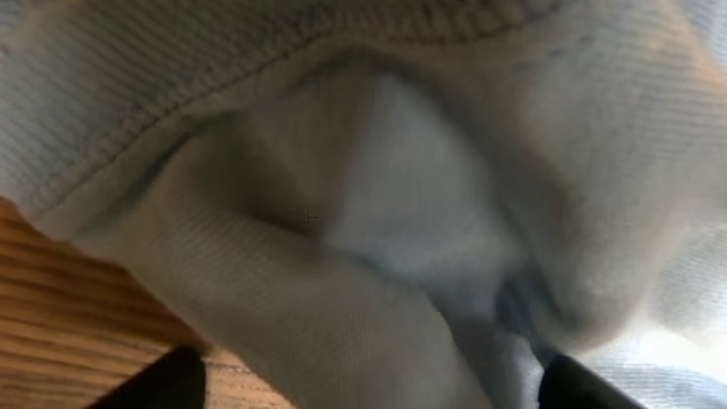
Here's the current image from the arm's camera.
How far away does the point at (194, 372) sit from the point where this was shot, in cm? 9.2 centimetres
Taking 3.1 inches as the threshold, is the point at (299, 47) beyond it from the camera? No
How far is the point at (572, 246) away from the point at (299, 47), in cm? 4.5 centimetres
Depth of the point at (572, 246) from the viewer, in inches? 2.9 inches
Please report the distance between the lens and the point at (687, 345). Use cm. 9.7 centimetres
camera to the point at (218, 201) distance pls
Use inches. 2.7 inches
